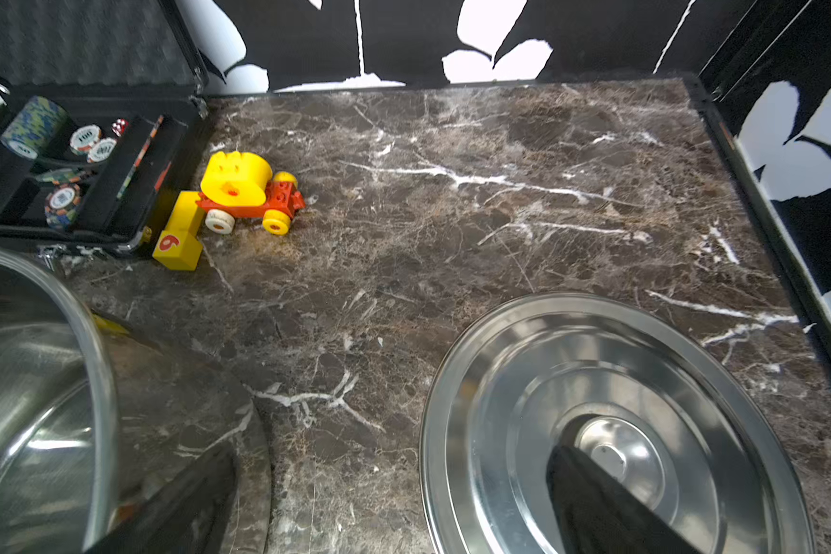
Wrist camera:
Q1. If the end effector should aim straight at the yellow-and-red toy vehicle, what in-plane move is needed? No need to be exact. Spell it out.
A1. Fifteen centimetres to the left, then two centimetres up.

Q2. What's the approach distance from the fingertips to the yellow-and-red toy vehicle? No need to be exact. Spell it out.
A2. Twenty-five centimetres.

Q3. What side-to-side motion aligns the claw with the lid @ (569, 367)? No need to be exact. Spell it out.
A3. Fifteen centimetres to the right.

